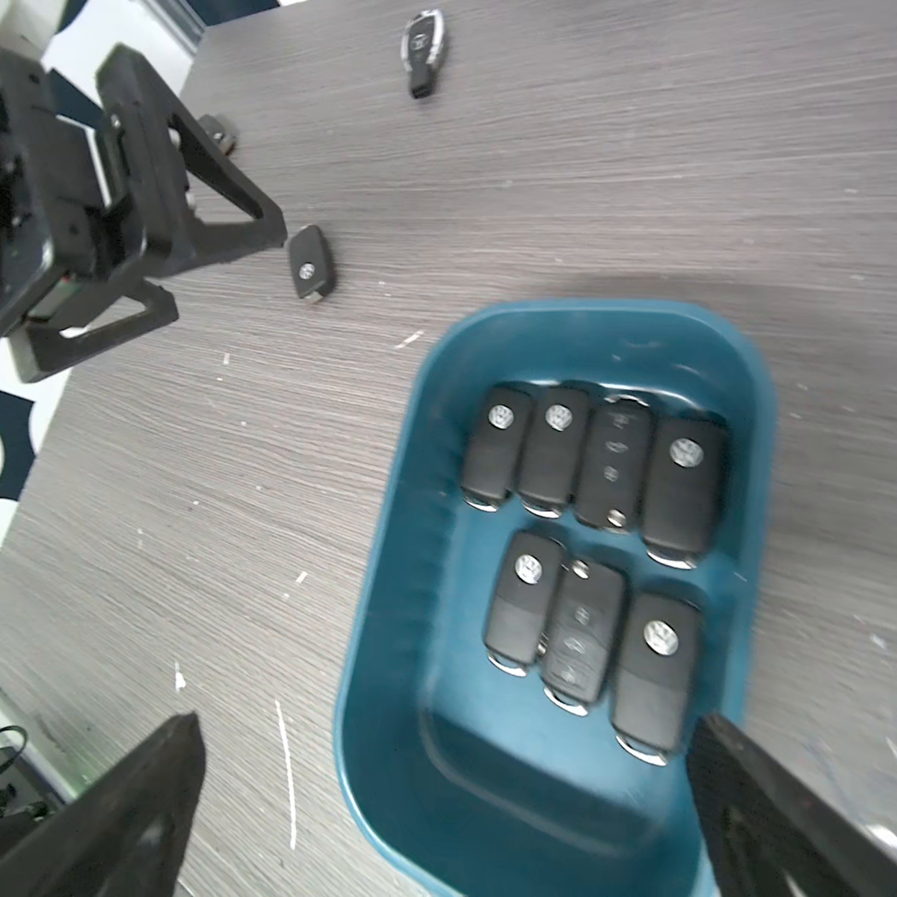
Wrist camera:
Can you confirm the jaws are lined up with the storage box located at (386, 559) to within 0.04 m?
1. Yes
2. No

2

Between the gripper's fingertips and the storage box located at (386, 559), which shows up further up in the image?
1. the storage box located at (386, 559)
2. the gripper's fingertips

1

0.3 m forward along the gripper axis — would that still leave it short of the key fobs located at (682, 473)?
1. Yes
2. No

2

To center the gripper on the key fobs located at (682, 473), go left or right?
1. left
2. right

2

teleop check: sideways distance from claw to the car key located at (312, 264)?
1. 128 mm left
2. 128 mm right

1

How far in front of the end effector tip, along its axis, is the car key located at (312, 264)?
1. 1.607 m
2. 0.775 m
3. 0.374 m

3

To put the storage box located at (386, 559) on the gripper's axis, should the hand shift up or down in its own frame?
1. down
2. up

1

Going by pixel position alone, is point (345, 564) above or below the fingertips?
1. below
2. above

2

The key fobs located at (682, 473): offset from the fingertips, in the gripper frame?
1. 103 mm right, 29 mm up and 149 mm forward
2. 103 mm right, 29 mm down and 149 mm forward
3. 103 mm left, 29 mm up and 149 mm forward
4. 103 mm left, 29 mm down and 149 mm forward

2

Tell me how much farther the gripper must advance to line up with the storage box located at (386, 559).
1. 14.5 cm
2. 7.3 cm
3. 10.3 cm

1

